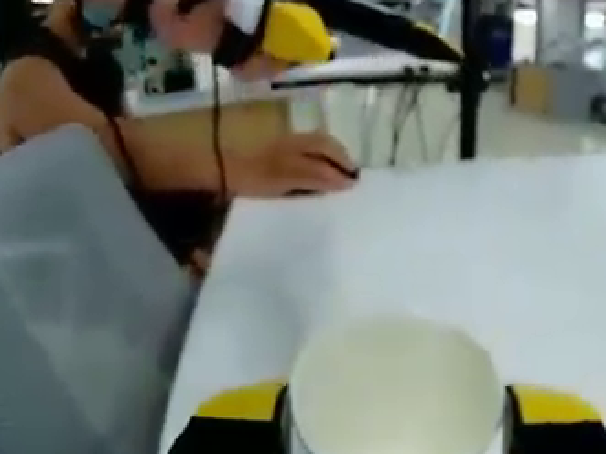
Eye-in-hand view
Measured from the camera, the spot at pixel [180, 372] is 23.8 cm away.
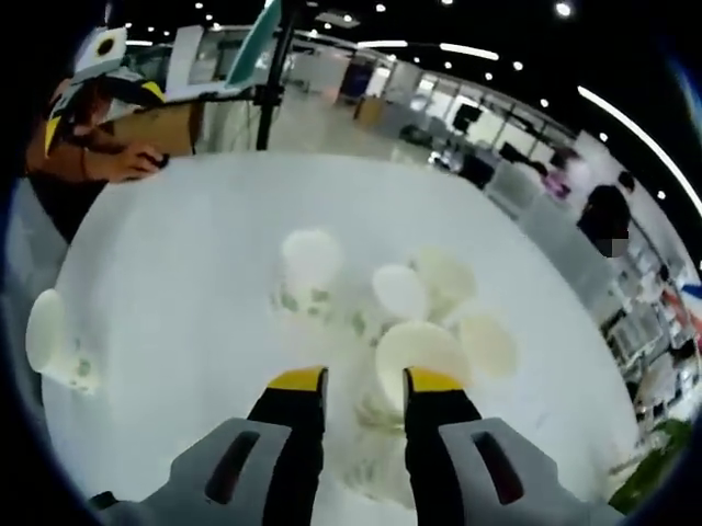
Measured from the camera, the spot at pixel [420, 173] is 69.1 cm away.
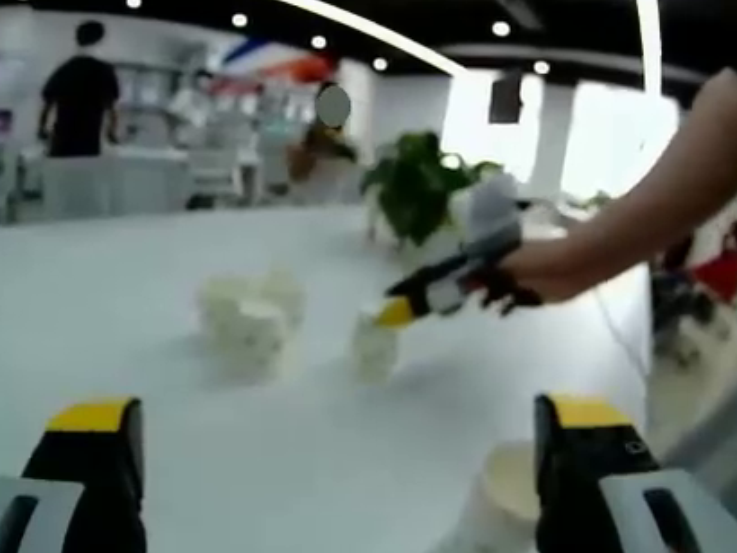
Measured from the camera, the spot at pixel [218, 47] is 436.9 cm away.
